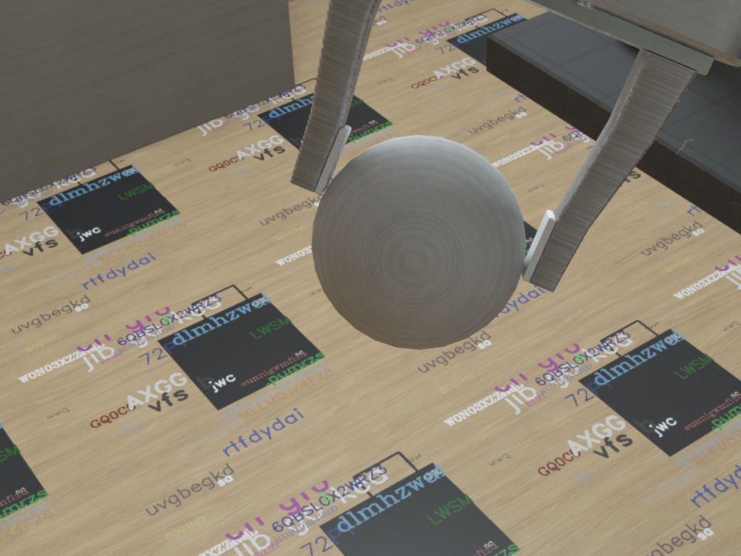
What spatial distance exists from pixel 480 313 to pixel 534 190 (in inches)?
63.56

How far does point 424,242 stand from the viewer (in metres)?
0.378

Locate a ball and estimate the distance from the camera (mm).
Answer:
(418, 242), 378 mm

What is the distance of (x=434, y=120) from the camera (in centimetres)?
214.3

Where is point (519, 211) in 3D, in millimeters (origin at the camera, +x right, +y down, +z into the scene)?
(46, -20, 402)

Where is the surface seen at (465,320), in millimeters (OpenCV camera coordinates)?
(28, 13, 391)

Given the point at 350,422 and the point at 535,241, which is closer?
the point at 535,241

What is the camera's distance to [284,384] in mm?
1683

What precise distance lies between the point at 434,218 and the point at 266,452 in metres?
1.246

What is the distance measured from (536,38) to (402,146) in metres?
0.495

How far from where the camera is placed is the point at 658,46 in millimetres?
387

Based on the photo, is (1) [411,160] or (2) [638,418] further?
(2) [638,418]

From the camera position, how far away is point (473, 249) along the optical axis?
38.1cm

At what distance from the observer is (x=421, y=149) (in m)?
0.392

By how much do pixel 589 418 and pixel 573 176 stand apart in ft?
1.681

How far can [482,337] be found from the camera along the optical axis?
1.739 metres

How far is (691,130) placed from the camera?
0.776 metres

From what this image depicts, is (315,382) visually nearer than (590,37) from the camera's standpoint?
No
